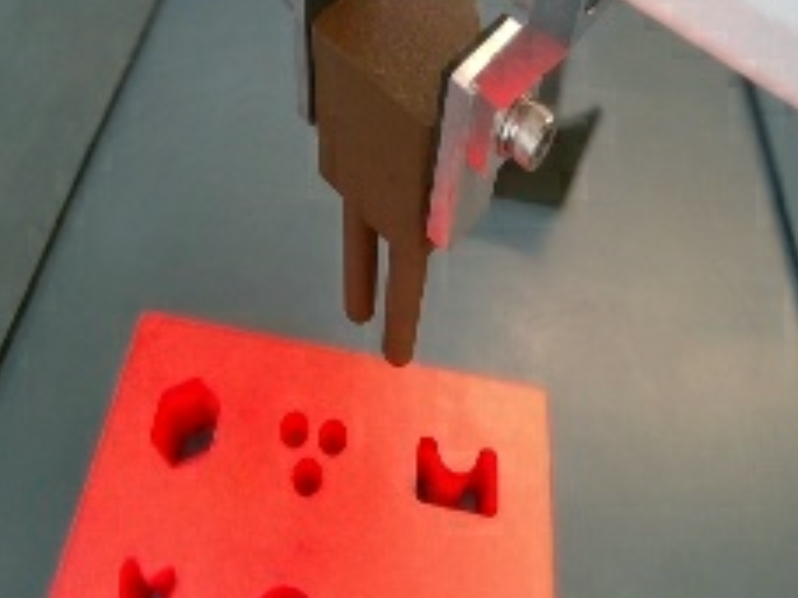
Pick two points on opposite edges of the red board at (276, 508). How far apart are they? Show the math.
Real span ≈ 22.9 cm
Opposite edges: (82, 508), (547, 508)
Span in pixels = 547 − 82 = 465 px
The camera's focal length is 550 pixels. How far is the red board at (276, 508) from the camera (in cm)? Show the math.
Depth = focal length × real span / span in pixels = 550 × 22.9 / 465 = 27.1 cm
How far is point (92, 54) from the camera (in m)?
0.435
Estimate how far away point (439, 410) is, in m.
0.292
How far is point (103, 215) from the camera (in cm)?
40.3
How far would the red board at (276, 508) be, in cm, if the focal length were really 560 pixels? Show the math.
Depth = focal length × real span / span in pixels = 560 × 22.9 / 465 = 27.6 cm
